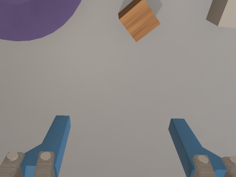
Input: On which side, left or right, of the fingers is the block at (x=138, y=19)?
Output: Right
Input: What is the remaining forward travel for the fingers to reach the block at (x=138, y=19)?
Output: About 17.2cm
